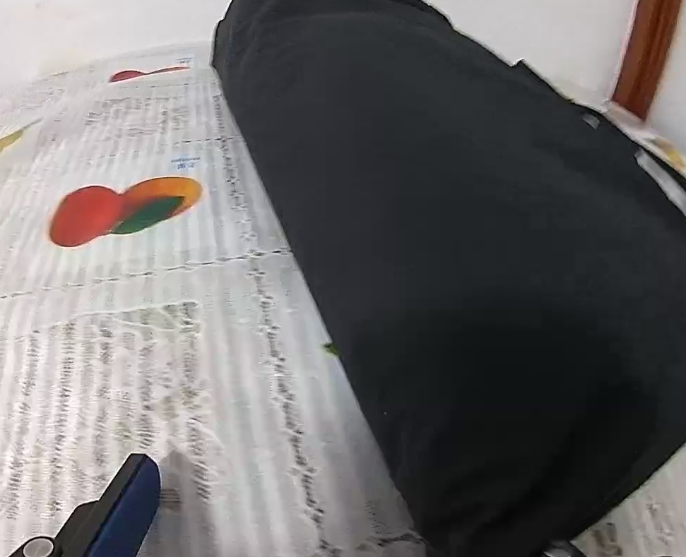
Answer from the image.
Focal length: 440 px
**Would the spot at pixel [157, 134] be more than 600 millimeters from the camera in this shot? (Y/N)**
N.

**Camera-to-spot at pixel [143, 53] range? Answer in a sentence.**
The spot at pixel [143, 53] has a depth from the camera of 411 millimeters.

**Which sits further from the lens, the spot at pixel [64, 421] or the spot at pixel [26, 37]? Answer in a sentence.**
Of the spot at pixel [26, 37] and the spot at pixel [64, 421], the more remote from the camera is the spot at pixel [26, 37].

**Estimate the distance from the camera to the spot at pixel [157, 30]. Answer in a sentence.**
Looking through the camera, the spot at pixel [157, 30] is about 412 millimeters away.

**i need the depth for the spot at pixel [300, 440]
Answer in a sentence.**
The depth of the spot at pixel [300, 440] is 122 millimeters.

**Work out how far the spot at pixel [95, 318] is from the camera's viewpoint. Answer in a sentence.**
The spot at pixel [95, 318] sits 146 millimeters from the camera.

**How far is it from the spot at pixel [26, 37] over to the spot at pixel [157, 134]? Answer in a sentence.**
Between the spot at pixel [26, 37] and the spot at pixel [157, 134], the distance is 319 millimeters.

